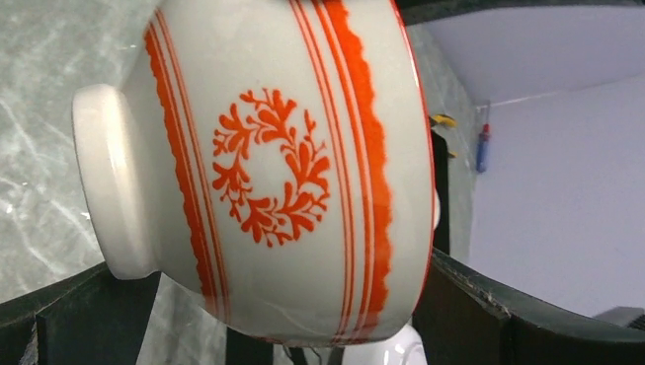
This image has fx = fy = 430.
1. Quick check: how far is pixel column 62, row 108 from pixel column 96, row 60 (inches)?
A straight line from pixel column 62, row 108 to pixel column 96, row 60 would be 1.7 in long.
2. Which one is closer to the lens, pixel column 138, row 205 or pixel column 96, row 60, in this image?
Of pixel column 138, row 205 and pixel column 96, row 60, nearest the camera position is pixel column 138, row 205.
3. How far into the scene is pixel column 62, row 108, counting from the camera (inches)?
The photo places pixel column 62, row 108 at a depth of 10.3 in.
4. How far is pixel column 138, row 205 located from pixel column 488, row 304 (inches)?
As the crow flies, pixel column 138, row 205 to pixel column 488, row 304 is 3.0 in.
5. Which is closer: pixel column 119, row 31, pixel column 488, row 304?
Looking at pixel column 119, row 31 and pixel column 488, row 304, what sits nearer the lens is pixel column 488, row 304.
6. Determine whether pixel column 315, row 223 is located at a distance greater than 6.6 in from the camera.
no
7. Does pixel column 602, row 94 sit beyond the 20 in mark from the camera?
yes
